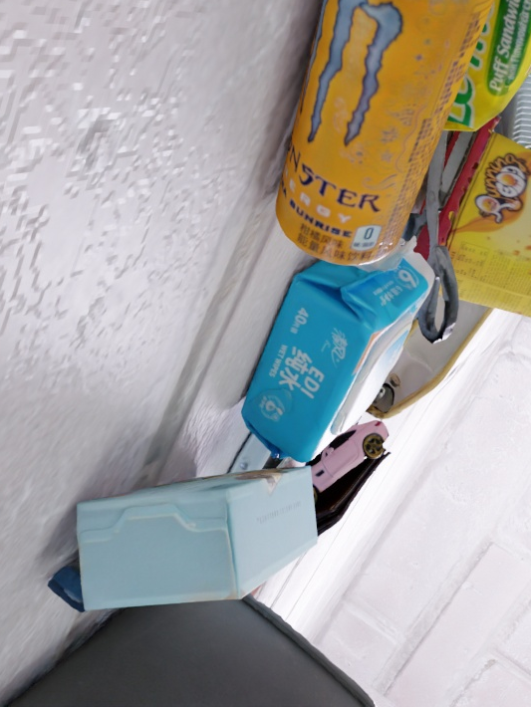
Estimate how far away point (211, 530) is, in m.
0.46
